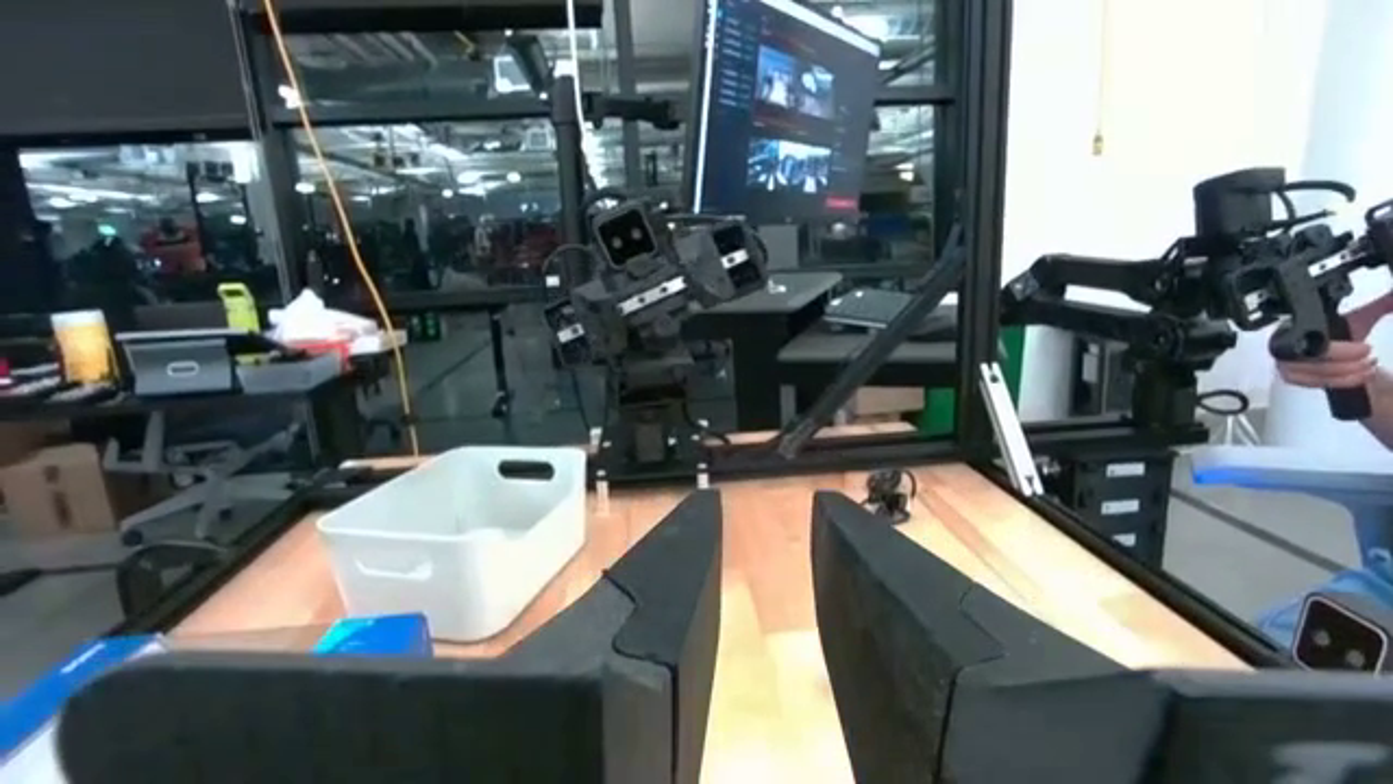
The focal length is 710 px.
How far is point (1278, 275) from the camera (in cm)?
68.7
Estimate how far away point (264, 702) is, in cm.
3.5
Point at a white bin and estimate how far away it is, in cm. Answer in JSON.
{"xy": [451, 543], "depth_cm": 48.3}
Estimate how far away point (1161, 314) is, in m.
0.839
